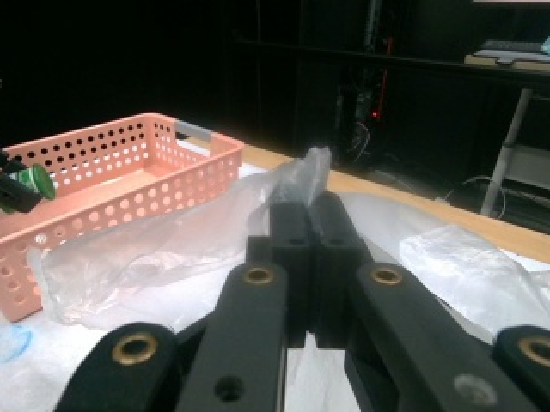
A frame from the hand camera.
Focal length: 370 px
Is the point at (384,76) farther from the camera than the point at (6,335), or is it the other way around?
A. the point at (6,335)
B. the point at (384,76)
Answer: B. the point at (384,76)
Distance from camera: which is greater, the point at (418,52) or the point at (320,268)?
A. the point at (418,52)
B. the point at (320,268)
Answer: A. the point at (418,52)
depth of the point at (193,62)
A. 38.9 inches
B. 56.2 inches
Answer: B. 56.2 inches
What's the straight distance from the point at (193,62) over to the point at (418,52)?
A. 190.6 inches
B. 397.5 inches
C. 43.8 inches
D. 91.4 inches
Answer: C. 43.8 inches
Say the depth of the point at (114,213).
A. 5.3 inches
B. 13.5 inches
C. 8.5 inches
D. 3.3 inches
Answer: B. 13.5 inches
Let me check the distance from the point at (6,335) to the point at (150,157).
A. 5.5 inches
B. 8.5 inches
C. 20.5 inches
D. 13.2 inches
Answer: D. 13.2 inches
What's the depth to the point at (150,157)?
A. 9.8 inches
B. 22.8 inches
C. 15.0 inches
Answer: B. 22.8 inches
